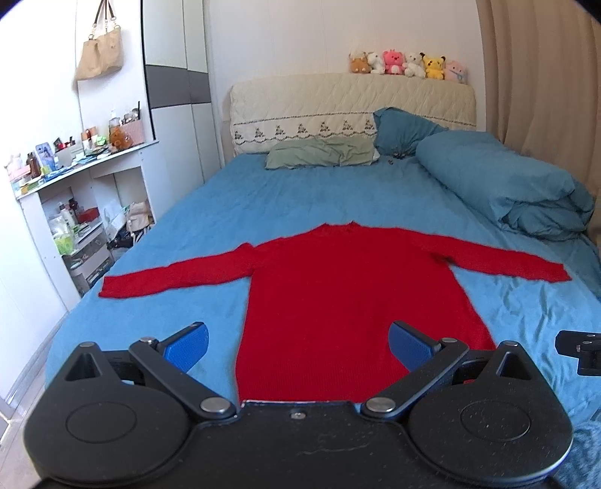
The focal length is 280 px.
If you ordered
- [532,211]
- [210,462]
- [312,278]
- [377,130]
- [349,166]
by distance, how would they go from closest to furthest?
[210,462], [312,278], [532,211], [349,166], [377,130]

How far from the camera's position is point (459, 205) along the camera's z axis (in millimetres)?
870

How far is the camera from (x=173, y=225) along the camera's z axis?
0.90 meters

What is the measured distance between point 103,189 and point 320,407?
1.55 meters

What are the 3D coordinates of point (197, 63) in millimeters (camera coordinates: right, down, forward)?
(-703, -1376, 1493)

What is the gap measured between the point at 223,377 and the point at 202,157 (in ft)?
5.67

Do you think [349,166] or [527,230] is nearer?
[527,230]

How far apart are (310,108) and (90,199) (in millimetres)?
1462

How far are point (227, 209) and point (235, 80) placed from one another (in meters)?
1.40

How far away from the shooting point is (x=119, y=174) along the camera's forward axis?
4.020 ft

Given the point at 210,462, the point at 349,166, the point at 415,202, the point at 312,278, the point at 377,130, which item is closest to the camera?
the point at 210,462

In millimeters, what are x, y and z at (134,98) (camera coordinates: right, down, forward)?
(-781, -776, 995)

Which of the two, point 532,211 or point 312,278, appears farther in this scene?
point 532,211

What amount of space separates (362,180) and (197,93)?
1.30 meters

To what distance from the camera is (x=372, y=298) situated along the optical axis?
0.42 m

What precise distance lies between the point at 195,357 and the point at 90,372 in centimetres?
5.6

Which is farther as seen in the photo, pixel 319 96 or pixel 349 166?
pixel 319 96

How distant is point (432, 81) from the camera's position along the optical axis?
4.894ft

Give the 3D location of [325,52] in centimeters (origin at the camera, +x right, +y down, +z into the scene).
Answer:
(19.4, -148.7, 157.6)

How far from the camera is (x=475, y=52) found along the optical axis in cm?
135.3

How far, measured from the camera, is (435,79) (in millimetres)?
1495

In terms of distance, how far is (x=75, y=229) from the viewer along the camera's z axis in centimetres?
99.5

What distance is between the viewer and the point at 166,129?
1238 mm
